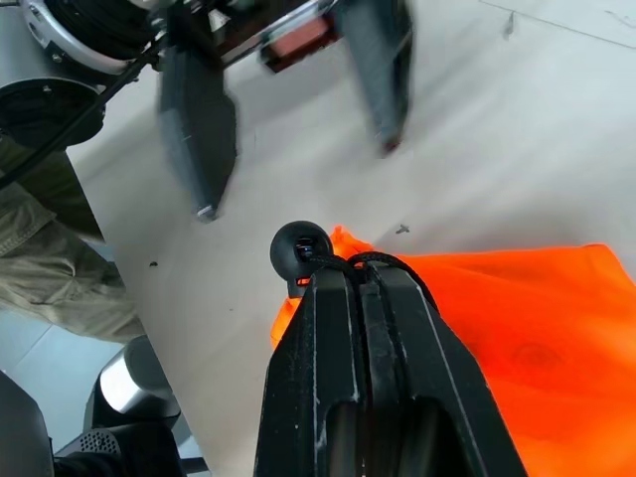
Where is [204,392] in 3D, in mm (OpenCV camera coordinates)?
(-66, 91, 233)

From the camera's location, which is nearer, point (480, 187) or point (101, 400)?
point (480, 187)

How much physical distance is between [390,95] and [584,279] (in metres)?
0.142

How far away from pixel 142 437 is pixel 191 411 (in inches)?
6.31

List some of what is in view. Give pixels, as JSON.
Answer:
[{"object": "round cord stopper", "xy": [301, 248]}]

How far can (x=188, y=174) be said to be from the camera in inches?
4.40

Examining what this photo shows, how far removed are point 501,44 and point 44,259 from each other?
71.7cm

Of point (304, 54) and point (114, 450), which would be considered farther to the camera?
point (114, 450)

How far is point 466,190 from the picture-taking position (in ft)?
0.786

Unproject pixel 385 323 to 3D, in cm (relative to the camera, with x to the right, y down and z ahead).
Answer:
(1.2, 1.5, 6.8)

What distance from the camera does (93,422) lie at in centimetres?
37.3

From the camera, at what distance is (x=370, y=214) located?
0.828ft

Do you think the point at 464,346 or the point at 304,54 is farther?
the point at 304,54

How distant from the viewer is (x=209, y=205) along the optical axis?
11.1cm

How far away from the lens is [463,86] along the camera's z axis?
28.2 cm

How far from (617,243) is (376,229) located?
0.126m

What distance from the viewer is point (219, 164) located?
121 mm

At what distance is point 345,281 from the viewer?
0.266 ft
